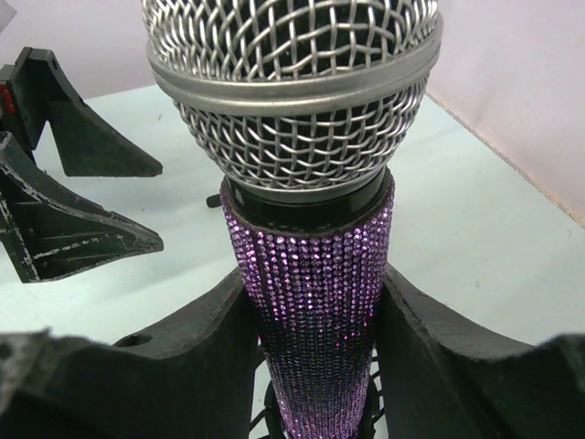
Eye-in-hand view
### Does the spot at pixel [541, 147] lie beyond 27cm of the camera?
yes

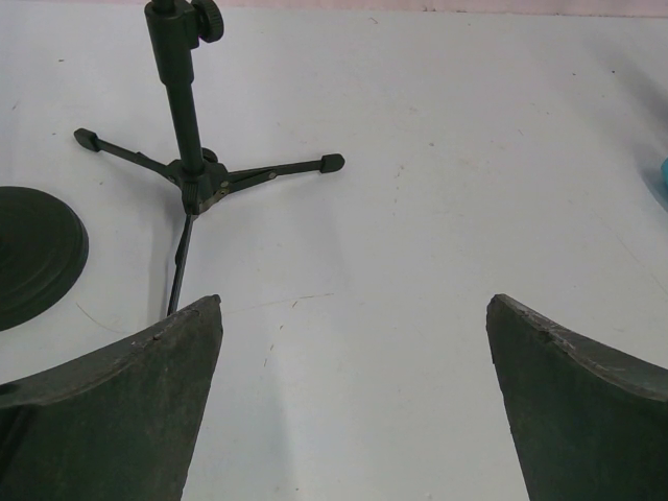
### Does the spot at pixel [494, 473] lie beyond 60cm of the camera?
no

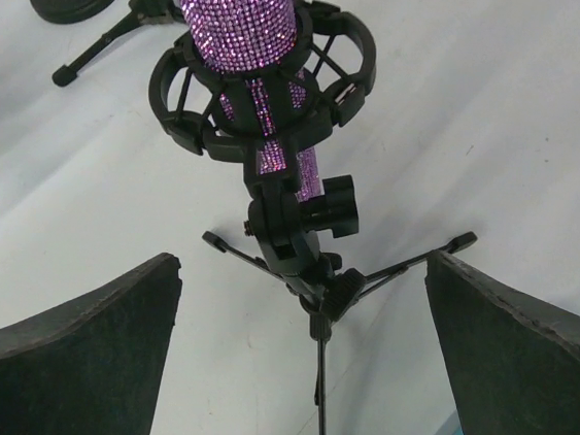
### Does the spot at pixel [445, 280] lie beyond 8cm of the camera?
yes

